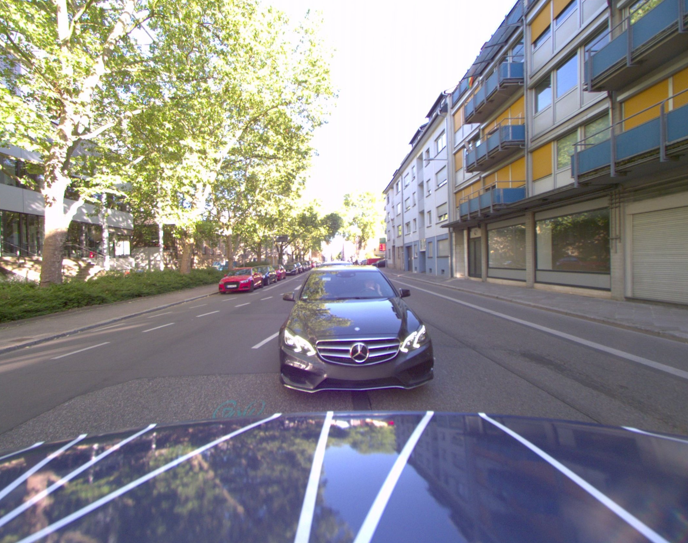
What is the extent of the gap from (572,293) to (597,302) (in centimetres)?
129

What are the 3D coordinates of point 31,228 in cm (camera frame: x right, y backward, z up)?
(-2385, -2128, 331)

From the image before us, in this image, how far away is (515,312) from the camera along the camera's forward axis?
31.5 feet

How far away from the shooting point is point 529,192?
13.2 metres

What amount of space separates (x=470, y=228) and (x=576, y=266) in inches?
235

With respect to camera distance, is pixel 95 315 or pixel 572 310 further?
pixel 95 315

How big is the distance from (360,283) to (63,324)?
9397mm

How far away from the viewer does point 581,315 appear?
8365 millimetres

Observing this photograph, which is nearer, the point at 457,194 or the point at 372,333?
the point at 372,333

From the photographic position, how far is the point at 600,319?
25.6 ft

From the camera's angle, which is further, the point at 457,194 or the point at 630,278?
the point at 457,194

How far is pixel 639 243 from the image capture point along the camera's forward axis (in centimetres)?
889

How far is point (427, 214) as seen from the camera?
27346 mm

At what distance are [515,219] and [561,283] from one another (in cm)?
407

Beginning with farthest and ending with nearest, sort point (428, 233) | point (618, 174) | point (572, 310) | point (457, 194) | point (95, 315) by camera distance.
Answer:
point (428, 233) > point (457, 194) > point (95, 315) > point (572, 310) > point (618, 174)

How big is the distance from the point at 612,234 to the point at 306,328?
10.5 m

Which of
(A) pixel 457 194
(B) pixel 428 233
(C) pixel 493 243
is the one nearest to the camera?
(C) pixel 493 243

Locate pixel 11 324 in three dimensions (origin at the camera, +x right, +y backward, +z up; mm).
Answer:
(-9089, -7675, -1446)

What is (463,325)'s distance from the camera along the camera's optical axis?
769cm

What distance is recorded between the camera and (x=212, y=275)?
2226 cm

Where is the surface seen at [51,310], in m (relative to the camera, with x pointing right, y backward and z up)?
(-9.04, -8.72, -1.18)

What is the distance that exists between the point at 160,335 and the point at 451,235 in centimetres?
1968

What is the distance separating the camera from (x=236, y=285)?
15637mm
